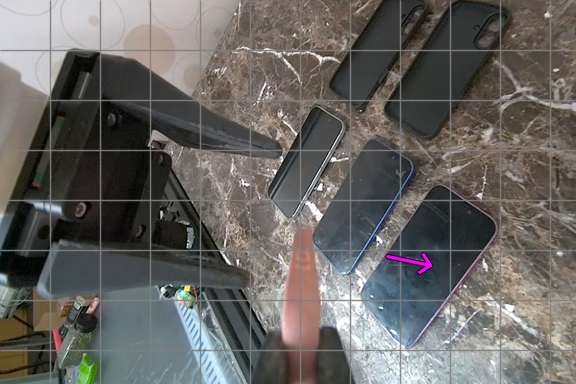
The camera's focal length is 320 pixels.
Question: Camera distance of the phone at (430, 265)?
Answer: ~31.6 cm.

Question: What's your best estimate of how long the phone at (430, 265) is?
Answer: ~14.7 cm.

